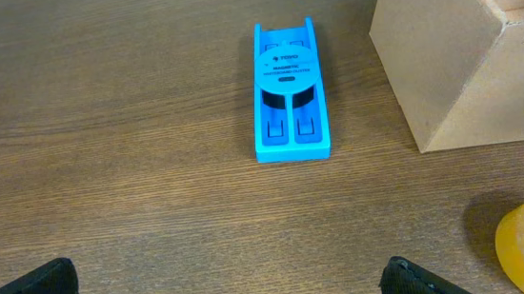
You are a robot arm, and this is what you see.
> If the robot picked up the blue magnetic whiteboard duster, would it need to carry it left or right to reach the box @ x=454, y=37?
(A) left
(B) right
(B) right
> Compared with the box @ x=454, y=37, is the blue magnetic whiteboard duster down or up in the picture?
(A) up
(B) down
(B) down
